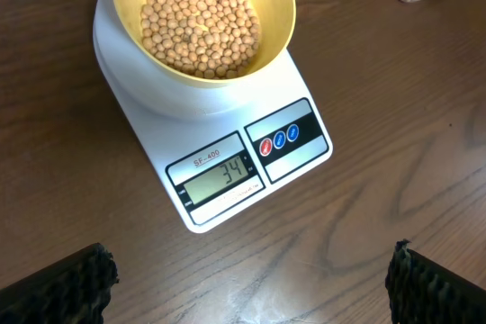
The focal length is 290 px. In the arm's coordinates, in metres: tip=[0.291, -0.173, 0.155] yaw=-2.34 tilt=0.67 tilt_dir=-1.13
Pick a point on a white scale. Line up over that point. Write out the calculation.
White scale: pixel (234, 139)
Spot straight below the gripper: (203, 232)
Gap right in the picture ≈ 0.022 m
Gap up in the picture ≈ 0.077 m
Picture right, in the arm's axes = (cos(yaw), sin(yaw)) = (cos(-2.34), sin(-2.34)) = (-0.696, -0.718)
Picture up, in the arm's axes = (-sin(yaw), cos(yaw)) = (0.718, -0.696)
Move = gap right × picture right + gap up × picture up = 0.022 × (-0.696, -0.718) + 0.077 × (0.718, -0.696) = (0.040, -0.069) m
New position = tip + move = (0.291, -0.173) + (0.040, -0.069) = (0.331, -0.242) m
Length of the move = √(0.040² + (-0.069)²) = 0.080 m
Lined up before moving (within 0.02 m)? 0.080 ≥ 0.02, so no
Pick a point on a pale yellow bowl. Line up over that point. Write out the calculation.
Pale yellow bowl: pixel (274, 18)
Spot straight below the gripper: (203, 232)
Gap right in the picture ≈ 0.042 m
Gap up in the picture ≈ 0.161 m
Picture right, in the arm's axes = (cos(yaw), sin(yaw)) = (cos(-2.34), sin(-2.34)) = (-0.696, -0.718)
Picture up, in the arm's axes = (-sin(yaw), cos(yaw)) = (0.718, -0.696)
Move = gap right × picture right + gap up × picture up = 0.042 × (-0.696, -0.718) + 0.161 × (0.718, -0.696) = (0.086, -0.142) m
New position = tip + move = (0.291, -0.173) + (0.086, -0.142) = (0.377, -0.315) m
Length of the move = √(0.086² + (-0.142)²) = 0.166 m
Lined up before moving (within 0.02 m)? 0.166 ≥ 0.02, so no
